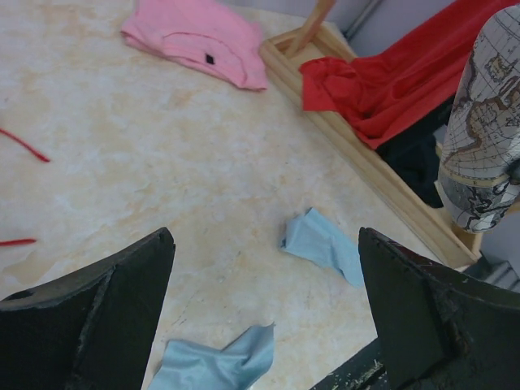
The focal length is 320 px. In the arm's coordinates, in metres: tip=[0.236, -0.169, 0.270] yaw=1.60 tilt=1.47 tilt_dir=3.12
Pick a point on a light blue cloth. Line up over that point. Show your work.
Light blue cloth: pixel (192, 366)
Spot straight below the gripper: (165, 330)
Gap right in the image ~ 0.033 m
Gap up in the image ~ -0.033 m
Image right, in the arm's axes = (cos(yaw), sin(yaw)) = (cos(1.60), sin(1.60)) = (-0.029, 1.000)
Image up, in the arm's axes = (-sin(yaw), cos(yaw)) = (-1.000, -0.029)
Move = gap right * image right + gap up * image up = 0.033 * (-0.029, 1.000) + (-0.033) * (-1.000, -0.029) = (0.032, 0.034) m
Target = tip + move = (0.236, -0.169) + (0.032, 0.034) = (0.268, -0.135) m
Length of the move = sqrt(0.032**2 + 0.034**2) = 0.047 m
Lined up before the move (within 0.02 m)? 0.047 >= 0.02, so no
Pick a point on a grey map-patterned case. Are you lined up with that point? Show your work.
Grey map-patterned case: pixel (477, 192)
Spot straight below the gripper: (165, 330)
Gap right in the image ~ 0.156 m
Gap up in the image ~ 0.058 m
Image right, in the arm's axes = (cos(yaw), sin(yaw)) = (cos(1.60), sin(1.60)) = (-0.029, 1.000)
Image up, in the arm's axes = (-sin(yaw), cos(yaw)) = (-1.000, -0.029)
Move = gap right * image right + gap up * image up = 0.156 * (-0.029, 1.000) + 0.058 * (-1.000, -0.029) = (-0.063, 0.154) m
Target = tip + move = (0.236, -0.169) + (-0.063, 0.154) = (0.173, -0.015) m
Length of the move = sqrt((-0.063)**2 + 0.154**2) = 0.166 m
Lined up (within 0.02 m)? 0.166 >= 0.02, so no
